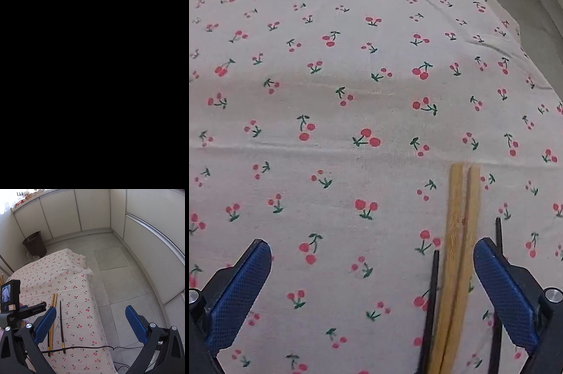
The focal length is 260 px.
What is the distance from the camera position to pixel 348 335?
0.14 metres

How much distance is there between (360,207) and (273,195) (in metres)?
0.05

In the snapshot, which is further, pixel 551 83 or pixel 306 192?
pixel 551 83

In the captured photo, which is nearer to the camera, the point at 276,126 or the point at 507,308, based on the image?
the point at 507,308

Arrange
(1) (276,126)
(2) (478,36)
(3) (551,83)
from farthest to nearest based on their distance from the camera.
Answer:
1. (3) (551,83)
2. (2) (478,36)
3. (1) (276,126)

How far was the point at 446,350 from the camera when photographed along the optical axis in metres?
0.14

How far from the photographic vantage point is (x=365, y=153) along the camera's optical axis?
0.16 metres

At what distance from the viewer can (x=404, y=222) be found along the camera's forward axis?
157 millimetres

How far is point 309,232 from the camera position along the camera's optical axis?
0.15 metres

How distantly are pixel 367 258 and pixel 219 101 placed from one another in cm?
15.1

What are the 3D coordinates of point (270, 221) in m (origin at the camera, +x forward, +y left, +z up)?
(0.149, 0.064, -0.022)

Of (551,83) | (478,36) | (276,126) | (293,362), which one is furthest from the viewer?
(551,83)

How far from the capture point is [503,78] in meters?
0.19

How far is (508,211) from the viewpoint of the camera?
16.6 centimetres

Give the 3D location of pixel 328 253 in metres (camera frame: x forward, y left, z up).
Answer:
(0.148, 0.028, -0.039)

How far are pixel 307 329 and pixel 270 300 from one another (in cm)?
2.8

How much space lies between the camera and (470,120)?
0.18 meters

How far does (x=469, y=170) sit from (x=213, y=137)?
17.9 centimetres

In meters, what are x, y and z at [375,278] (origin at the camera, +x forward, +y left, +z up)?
(0.147, 0.000, -0.054)

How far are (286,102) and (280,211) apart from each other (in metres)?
0.07

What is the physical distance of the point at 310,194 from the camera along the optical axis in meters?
0.15

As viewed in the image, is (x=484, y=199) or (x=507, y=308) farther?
(x=484, y=199)

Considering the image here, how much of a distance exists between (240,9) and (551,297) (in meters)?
0.30
